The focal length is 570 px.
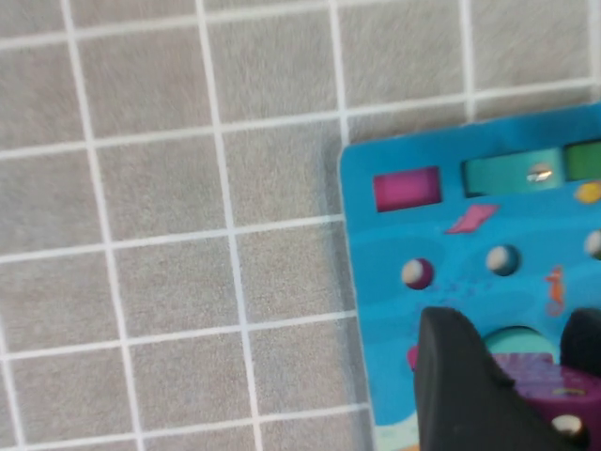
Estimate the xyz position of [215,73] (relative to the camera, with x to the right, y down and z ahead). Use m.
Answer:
(-0.033, -0.060, 0.219)

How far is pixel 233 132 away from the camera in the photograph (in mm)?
221

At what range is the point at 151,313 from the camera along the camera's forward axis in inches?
9.03

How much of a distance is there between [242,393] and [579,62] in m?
0.184

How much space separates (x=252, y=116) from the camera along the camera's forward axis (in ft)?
0.724

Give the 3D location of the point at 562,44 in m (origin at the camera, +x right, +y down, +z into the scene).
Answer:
(0.099, -0.071, 0.217)

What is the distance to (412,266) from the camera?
0.222 meters

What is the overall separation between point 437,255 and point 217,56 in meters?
0.113

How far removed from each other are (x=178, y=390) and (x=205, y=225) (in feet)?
0.223

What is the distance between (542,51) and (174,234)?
157 mm

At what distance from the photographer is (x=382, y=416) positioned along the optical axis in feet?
0.749

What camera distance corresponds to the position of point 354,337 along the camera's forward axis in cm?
23.0

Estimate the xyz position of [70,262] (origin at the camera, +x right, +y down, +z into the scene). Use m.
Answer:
(-0.091, 0.012, 0.227)

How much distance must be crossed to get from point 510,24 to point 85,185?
0.568ft

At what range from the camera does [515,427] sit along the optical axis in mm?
68

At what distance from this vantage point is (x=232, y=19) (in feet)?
0.710

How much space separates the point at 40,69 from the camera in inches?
8.62
